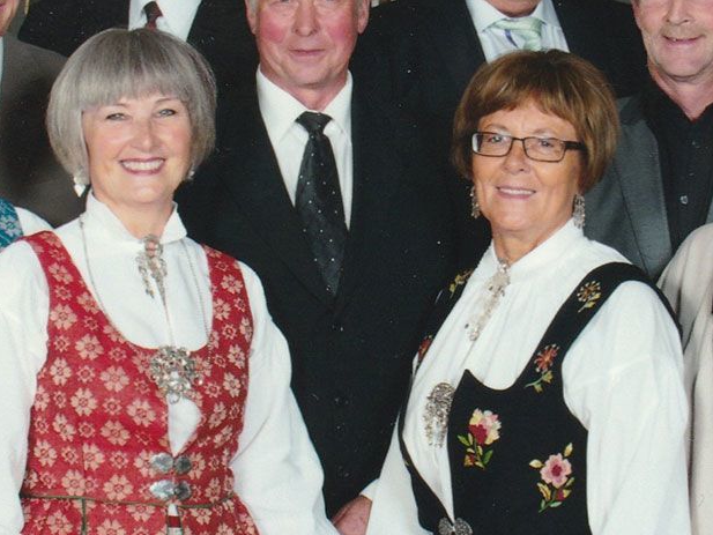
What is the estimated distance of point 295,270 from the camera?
2.72 m

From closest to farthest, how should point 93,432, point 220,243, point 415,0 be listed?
point 93,432, point 220,243, point 415,0

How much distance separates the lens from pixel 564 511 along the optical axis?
7.33ft

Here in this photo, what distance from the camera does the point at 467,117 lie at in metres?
2.44

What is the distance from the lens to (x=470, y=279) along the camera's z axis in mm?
2462

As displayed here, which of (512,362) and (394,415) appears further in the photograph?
(394,415)

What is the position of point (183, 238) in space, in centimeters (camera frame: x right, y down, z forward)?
(-24, -4, 238)

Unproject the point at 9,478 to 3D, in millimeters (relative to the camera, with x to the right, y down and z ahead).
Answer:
(-440, 269, 2185)

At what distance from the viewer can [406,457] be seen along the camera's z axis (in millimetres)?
2404

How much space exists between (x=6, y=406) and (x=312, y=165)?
0.79m

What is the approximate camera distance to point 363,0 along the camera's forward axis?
2.85m

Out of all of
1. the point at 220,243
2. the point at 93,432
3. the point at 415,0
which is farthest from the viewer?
the point at 415,0

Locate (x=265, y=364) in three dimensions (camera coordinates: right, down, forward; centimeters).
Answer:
(-13, 14, 243)

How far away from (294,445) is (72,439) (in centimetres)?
37

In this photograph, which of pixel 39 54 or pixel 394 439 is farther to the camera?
pixel 39 54

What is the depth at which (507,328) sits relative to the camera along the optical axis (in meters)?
2.34

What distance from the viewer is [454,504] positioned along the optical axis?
7.61ft

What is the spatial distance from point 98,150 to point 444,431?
1.97ft

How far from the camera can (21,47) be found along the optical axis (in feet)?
10.1

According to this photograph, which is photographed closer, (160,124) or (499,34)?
(160,124)

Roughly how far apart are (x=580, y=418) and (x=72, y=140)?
783 millimetres

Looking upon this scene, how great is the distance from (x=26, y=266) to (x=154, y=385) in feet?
0.74

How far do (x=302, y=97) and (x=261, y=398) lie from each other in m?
0.59
